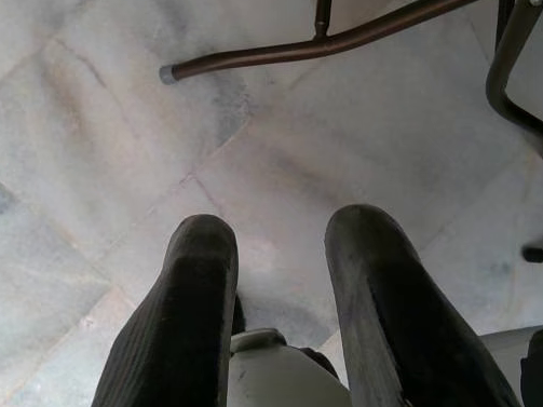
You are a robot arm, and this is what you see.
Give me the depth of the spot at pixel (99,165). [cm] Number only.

62.1

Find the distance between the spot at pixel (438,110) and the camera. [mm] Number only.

710

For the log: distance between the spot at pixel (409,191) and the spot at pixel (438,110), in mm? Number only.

139

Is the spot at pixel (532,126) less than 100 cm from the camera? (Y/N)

Y.

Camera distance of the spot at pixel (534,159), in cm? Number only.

73.8

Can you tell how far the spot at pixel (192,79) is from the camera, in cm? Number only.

64.8

